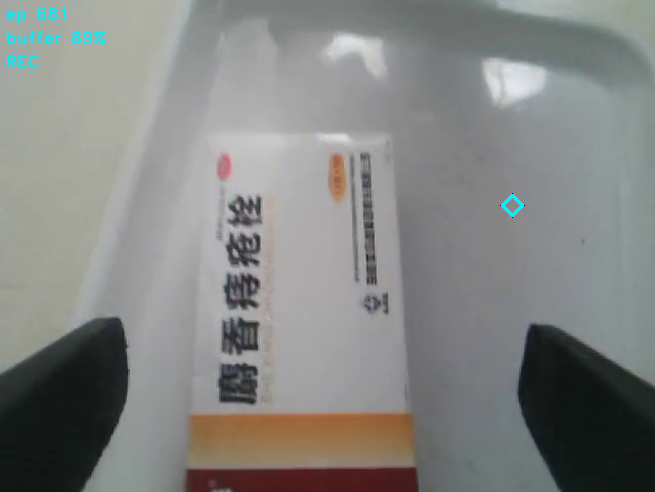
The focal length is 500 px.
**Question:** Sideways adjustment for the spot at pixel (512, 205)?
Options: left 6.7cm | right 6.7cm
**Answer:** right 6.7cm

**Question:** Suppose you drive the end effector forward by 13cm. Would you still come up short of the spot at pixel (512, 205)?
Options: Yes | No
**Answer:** No

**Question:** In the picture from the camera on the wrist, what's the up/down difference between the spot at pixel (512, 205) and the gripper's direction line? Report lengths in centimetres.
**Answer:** Up 1.3cm.

